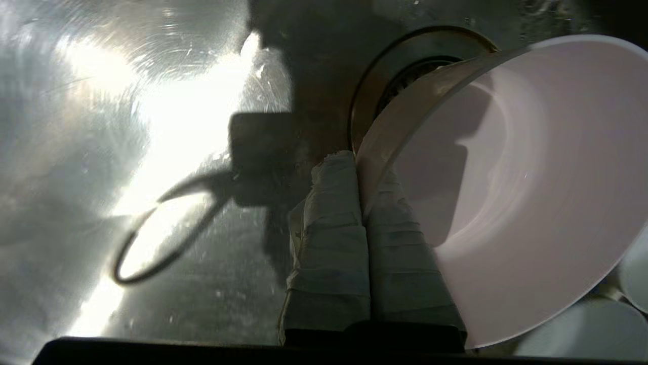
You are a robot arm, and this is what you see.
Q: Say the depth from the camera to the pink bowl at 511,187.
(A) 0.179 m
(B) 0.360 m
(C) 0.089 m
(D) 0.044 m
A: A
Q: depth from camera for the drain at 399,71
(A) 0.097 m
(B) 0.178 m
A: B
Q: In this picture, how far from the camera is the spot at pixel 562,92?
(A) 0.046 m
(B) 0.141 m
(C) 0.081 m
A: B
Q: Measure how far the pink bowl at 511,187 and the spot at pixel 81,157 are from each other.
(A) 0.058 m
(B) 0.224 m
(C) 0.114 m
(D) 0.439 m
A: B
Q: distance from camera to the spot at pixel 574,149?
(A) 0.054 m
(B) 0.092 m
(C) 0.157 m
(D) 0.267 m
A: C
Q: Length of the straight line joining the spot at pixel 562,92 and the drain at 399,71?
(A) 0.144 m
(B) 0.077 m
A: B
